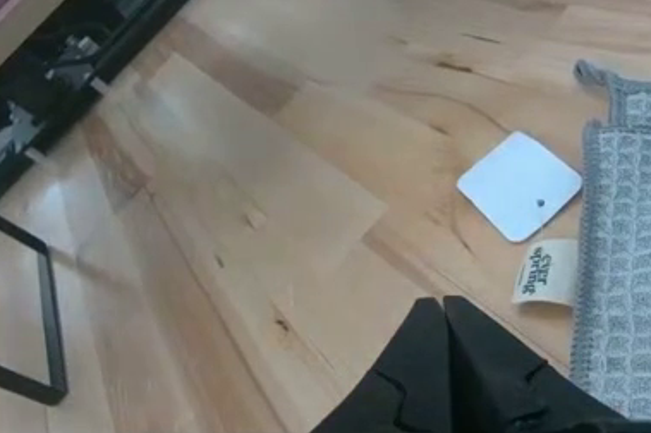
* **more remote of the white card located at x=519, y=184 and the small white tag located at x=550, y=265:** The white card.
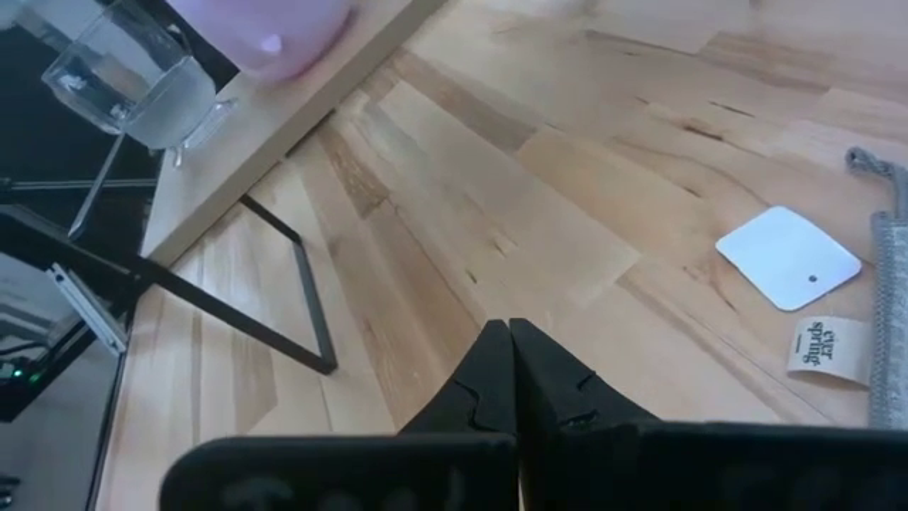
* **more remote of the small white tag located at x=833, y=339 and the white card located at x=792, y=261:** The white card.
